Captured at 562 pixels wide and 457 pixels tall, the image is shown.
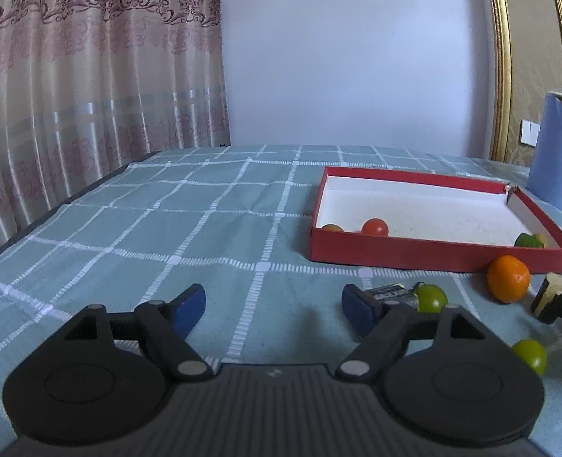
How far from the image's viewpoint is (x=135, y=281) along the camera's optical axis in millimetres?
222

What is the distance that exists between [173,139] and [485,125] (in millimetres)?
1311

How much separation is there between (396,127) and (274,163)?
75.7 cm

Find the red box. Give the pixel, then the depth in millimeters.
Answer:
(431,252), 212 millimeters

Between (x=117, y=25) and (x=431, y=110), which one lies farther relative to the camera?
(x=431, y=110)

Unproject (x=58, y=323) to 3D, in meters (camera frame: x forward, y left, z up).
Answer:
(0.163, 0.181, -0.079)

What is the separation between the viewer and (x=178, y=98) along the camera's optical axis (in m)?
1.058

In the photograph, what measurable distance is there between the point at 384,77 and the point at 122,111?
1.009 m

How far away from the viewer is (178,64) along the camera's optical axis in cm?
99.8

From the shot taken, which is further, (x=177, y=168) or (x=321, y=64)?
(x=321, y=64)

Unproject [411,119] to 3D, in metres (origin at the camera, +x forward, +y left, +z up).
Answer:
(0.979, -0.531, 0.437)

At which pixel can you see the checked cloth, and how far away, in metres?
[170, 228], 0.307 metres

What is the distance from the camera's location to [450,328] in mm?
74

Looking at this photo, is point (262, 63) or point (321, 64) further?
point (262, 63)

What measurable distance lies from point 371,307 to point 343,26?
118.0 cm

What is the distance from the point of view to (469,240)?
0.861 feet

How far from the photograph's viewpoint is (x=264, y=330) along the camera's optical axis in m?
0.180

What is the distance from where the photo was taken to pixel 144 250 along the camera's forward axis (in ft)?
0.877

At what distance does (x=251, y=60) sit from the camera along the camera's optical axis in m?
1.103
